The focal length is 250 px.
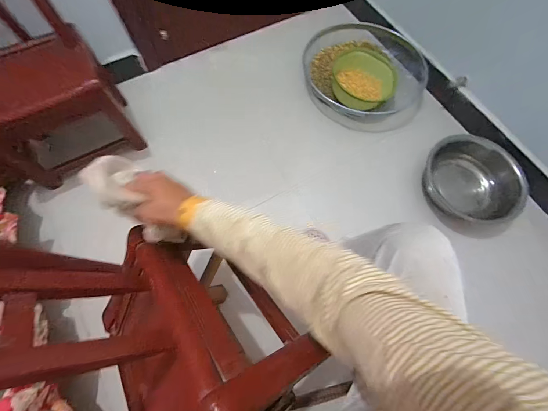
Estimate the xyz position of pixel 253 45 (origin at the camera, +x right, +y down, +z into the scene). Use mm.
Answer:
(-94, -723, 1112)

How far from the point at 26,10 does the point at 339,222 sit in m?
1.251

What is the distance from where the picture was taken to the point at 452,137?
0.815 metres

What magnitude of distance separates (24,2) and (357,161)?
1156 mm

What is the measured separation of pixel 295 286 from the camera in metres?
0.297

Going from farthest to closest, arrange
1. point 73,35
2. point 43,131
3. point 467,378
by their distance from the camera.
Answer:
point 43,131 → point 73,35 → point 467,378

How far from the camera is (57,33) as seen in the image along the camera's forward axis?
74.1 cm

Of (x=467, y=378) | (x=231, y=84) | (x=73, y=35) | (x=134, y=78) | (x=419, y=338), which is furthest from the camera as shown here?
(x=231, y=84)

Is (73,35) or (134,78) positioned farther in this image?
(134,78)

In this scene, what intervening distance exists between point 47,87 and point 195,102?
532 mm

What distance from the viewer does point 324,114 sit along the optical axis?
108.3cm

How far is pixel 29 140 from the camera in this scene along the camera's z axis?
0.856m

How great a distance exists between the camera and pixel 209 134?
48.40 inches

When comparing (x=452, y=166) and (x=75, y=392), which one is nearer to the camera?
(x=75, y=392)

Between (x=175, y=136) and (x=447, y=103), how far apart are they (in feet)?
3.929

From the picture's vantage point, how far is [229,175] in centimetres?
129.5

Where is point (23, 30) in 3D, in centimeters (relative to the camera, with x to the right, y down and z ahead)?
(-71.8, -50.2, 70.6)

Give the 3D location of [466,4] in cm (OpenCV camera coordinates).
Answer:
(64.5, -67.4, 82.6)

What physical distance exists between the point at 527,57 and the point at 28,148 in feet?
5.235

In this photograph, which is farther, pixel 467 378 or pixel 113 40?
pixel 113 40

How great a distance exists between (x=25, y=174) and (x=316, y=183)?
1139 mm

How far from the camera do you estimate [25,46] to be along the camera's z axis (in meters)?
0.735

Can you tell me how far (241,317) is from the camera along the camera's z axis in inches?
31.33
